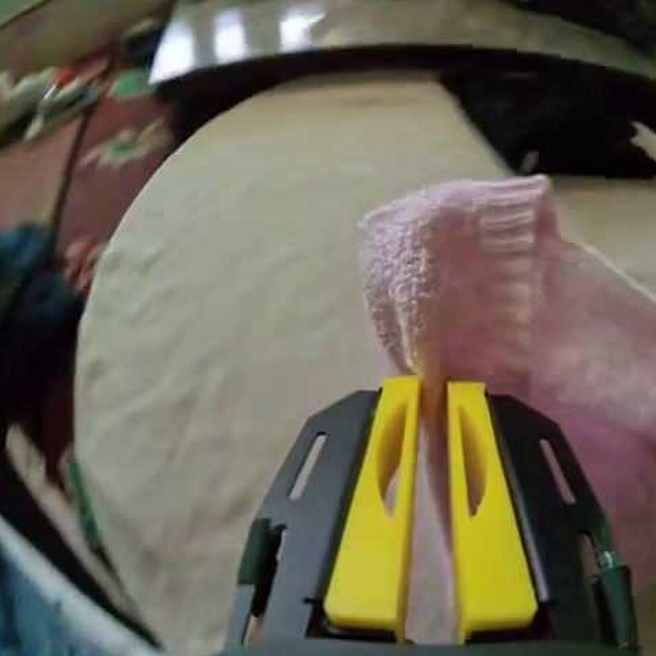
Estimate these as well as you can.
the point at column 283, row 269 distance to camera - 37 cm
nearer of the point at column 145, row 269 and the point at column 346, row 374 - the point at column 346, row 374
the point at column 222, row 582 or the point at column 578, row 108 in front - the point at column 222, row 582
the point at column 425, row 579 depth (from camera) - 23 cm
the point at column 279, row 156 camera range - 46 cm
